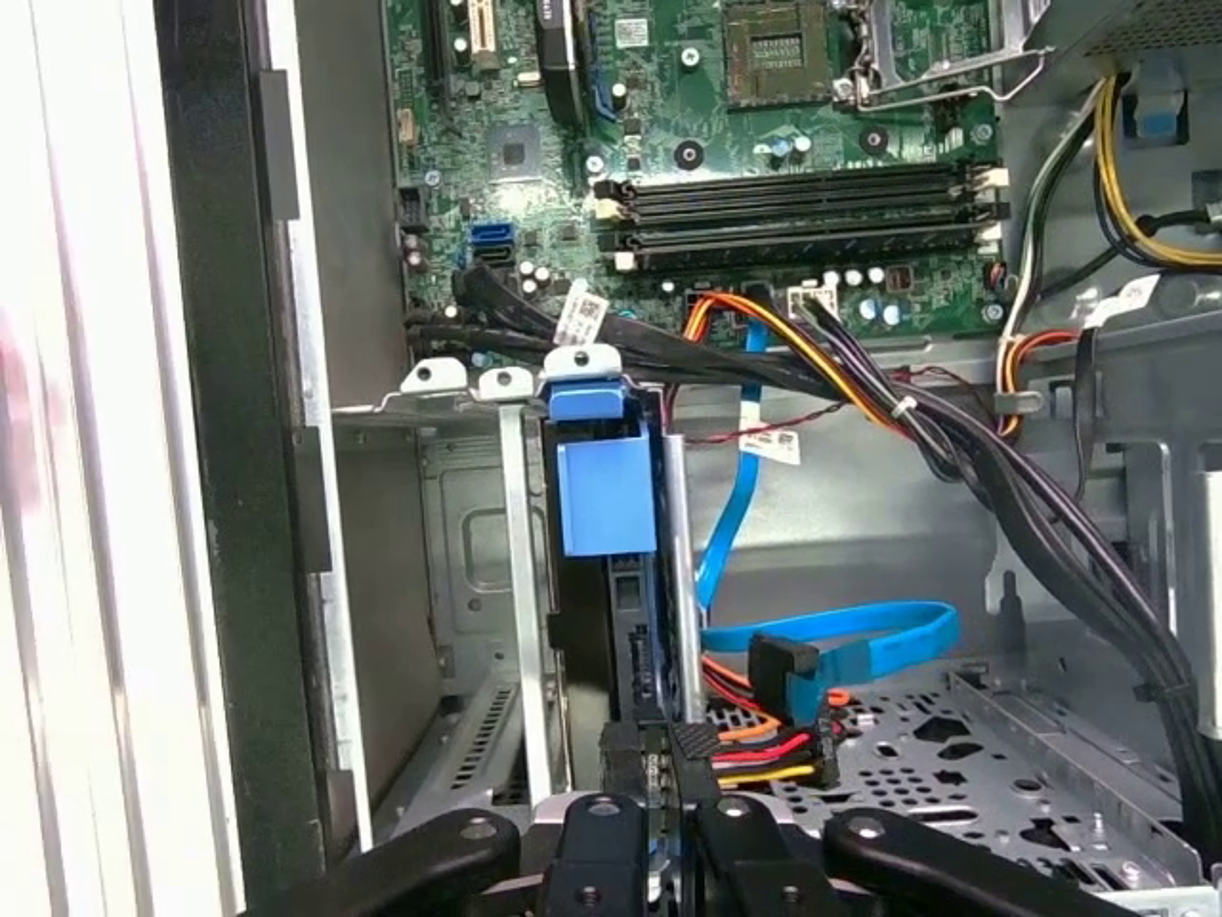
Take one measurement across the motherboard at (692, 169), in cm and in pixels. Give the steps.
Actual size ≈ 23.8 cm
Opposite edges: (398, 169), (997, 169)
Size in the image = 997 − 398 = 599 px
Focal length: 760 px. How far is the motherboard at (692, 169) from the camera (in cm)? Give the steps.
Distance from the camera = focal length × actual size / size in the image = 760 × 23.8 / 599 = 30.2 cm
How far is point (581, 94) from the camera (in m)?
0.269
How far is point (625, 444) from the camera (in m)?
0.173
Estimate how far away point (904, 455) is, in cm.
32.9
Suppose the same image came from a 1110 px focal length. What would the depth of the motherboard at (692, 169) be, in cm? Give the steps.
Distance from the camera = focal length × actual size / size in the image = 1110 × 23.8 / 599 = 44.1 cm
